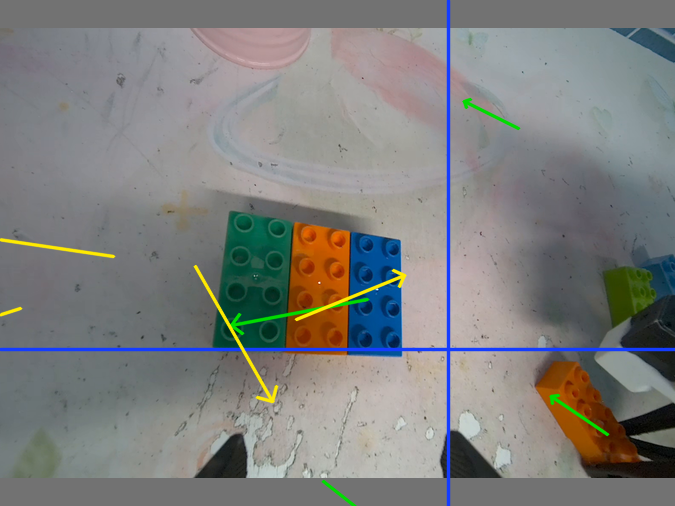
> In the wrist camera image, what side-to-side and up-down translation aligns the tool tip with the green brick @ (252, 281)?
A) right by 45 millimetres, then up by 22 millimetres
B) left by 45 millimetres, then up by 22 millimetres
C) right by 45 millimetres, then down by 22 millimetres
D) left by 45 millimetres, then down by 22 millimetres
B) left by 45 millimetres, then up by 22 millimetres
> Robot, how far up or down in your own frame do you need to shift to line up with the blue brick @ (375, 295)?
up by 6 millimetres
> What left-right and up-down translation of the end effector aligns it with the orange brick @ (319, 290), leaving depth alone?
left by 14 millimetres, then up by 13 millimetres
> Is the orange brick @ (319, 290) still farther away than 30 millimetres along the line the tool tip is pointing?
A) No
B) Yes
B) Yes
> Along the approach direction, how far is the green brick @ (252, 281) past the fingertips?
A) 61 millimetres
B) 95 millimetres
A) 61 millimetres
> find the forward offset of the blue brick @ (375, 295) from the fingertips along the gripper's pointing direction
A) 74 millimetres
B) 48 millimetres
A) 74 millimetres
